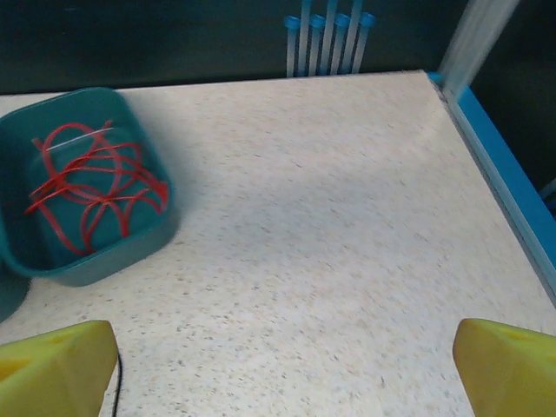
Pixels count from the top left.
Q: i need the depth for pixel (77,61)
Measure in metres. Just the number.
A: 0.493
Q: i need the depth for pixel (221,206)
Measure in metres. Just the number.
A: 0.417
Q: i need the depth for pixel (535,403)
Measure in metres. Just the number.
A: 0.066
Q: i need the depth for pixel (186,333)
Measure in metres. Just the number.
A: 0.336
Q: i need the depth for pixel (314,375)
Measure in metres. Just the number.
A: 0.318
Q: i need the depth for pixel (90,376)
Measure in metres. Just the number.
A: 0.084
